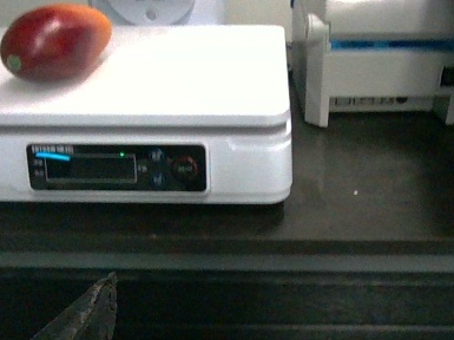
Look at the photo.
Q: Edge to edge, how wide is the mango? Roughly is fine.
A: I'd put it at 3 inches.
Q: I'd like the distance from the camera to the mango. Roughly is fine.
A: I'd say 14 inches.
